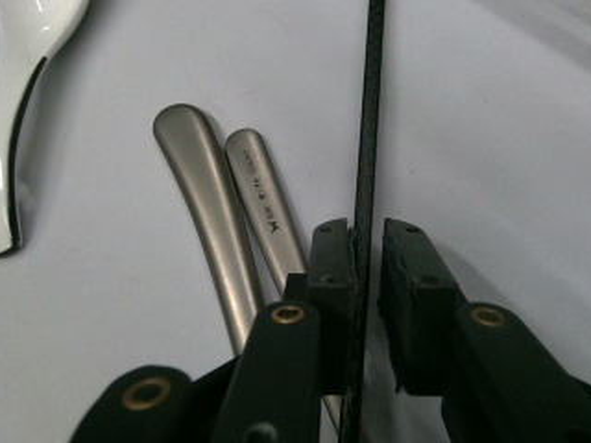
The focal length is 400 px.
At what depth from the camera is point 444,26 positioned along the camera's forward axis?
0.13 metres

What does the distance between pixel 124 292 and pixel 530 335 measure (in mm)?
107

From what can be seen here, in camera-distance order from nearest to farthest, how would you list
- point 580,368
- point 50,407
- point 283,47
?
point 580,368, point 50,407, point 283,47

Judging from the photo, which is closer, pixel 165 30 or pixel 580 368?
pixel 580 368

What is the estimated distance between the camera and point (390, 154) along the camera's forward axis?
12.1 cm

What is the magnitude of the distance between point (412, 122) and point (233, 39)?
0.07m

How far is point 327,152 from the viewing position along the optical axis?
12.5 cm

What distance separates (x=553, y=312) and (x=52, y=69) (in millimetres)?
186

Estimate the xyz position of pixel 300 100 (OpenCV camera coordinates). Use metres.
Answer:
(0.002, -0.040, 0.133)

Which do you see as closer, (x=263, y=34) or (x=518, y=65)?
(x=518, y=65)

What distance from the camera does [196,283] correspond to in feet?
0.39

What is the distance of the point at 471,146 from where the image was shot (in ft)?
0.38

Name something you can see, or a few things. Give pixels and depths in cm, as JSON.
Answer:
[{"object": "black chopstick", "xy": [364, 119], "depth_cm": 12.6}]

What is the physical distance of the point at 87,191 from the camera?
0.14 metres

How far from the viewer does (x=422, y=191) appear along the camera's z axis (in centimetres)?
11.5

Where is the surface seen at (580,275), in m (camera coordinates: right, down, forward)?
(0.075, 0.014, 0.100)

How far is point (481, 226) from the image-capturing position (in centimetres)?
10.9

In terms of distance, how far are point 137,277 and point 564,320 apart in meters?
0.12
